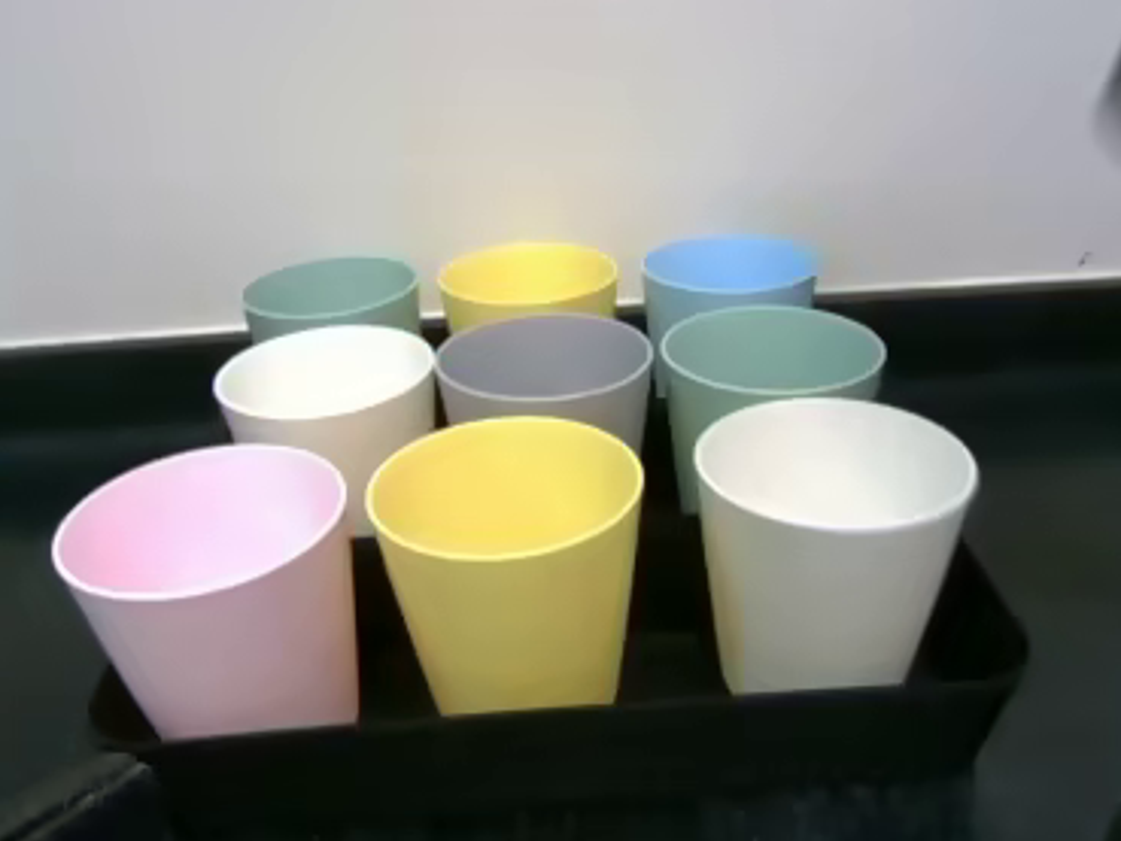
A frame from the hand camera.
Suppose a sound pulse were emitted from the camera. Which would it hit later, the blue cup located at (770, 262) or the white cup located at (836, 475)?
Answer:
the blue cup
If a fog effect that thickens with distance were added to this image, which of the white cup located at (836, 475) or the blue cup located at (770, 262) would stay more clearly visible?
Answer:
the white cup
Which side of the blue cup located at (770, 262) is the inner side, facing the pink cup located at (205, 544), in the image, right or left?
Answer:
left
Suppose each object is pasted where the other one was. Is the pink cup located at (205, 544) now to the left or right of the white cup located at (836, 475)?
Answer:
right
